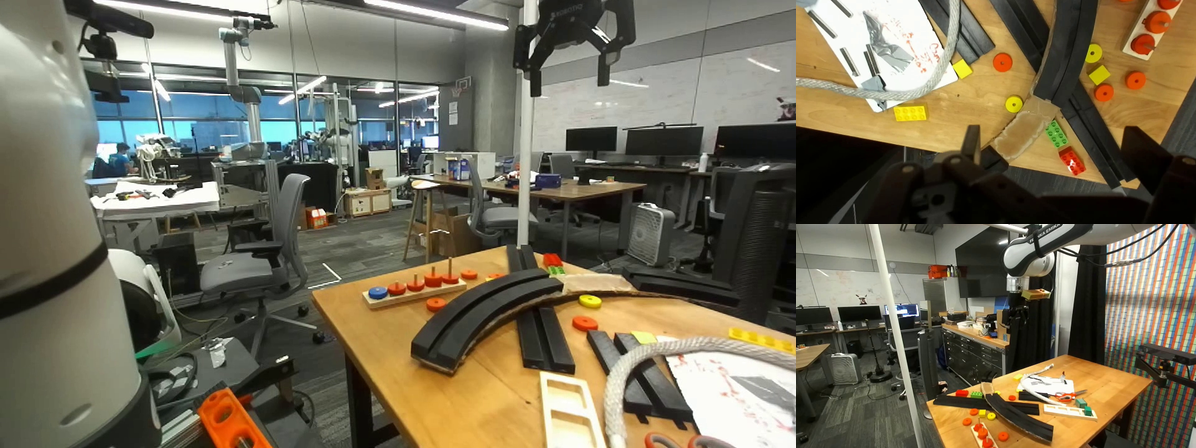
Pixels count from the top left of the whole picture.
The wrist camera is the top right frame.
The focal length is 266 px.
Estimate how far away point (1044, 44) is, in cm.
50.2
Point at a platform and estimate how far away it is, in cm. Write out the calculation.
Position in the image: (1151, 7)
Edges: (1147, 2), (1173, 17)
Apparent span = sqrt((1173 - 1147)^2 + (17 - 2)^2) = 30 px
Physical span ≈ 5.5 cm
Depth = focal length * physical span / apparent span = 266 * 5.5 / 30 = 48.8 cm
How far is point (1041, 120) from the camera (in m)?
0.555
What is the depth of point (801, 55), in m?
0.529
